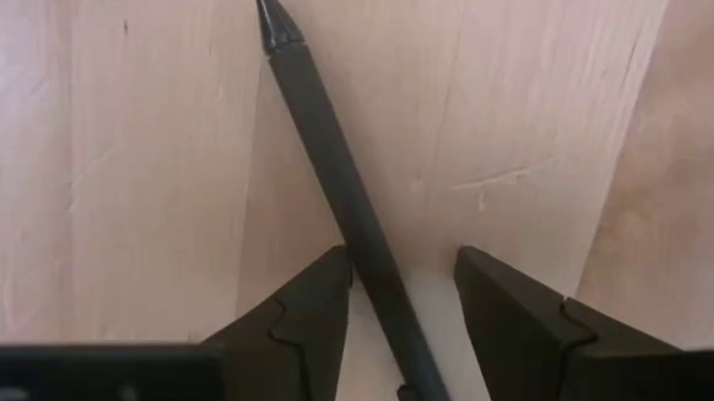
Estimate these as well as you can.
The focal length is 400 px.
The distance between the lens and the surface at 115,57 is nine centimetres.
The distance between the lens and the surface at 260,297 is eleven centimetres.
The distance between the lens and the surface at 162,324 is eleven centimetres.
